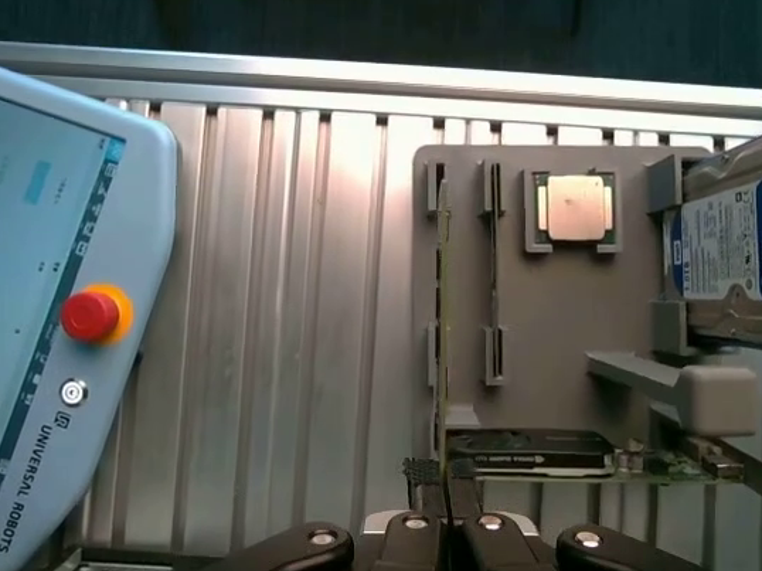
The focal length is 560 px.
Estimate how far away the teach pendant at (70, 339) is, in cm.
34.6
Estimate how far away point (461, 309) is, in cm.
37.3
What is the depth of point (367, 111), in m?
0.39
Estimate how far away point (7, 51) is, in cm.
38.6
